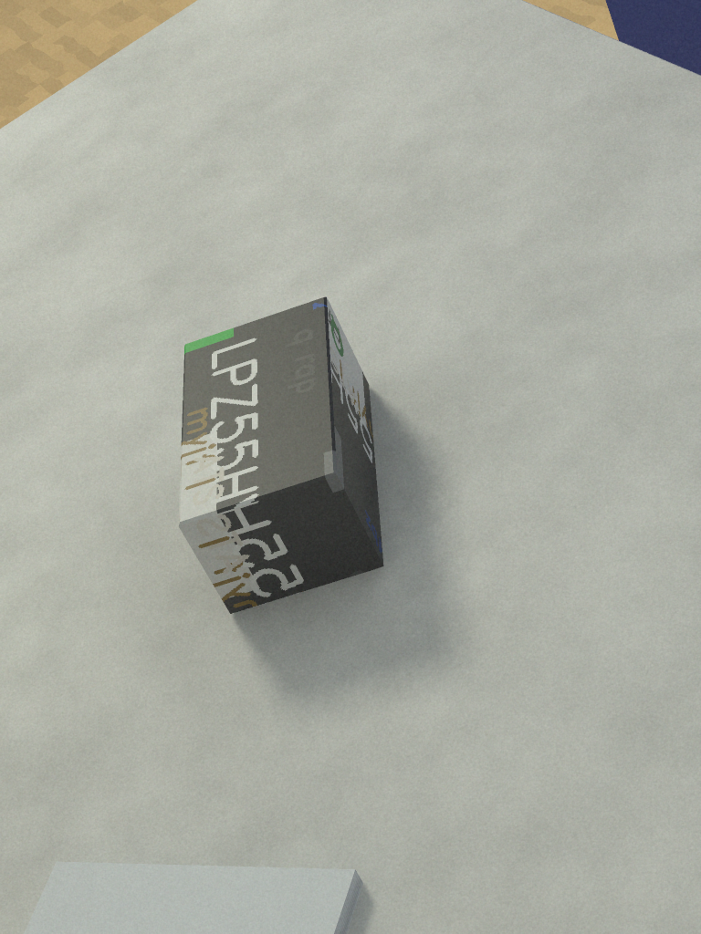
* **pixel column 116, row 22 rearward offset from pixel column 300, row 578:** 258 centimetres.
* **estimated depth of the box at column 278, row 458:** 60 centimetres.
* **pixel column 619, row 261 depth estimate:** 67 centimetres.
* **camera depth of pixel column 360, row 503:** 60 centimetres.
* **far object pixel column 271, row 360 vs pixel column 37, row 20:** Pixel column 37, row 20.
* **viewer distance to pixel column 355, row 540:** 60 centimetres.
* **3D distance between pixel column 300, row 578 and the box at column 278, row 458:** 4 centimetres.
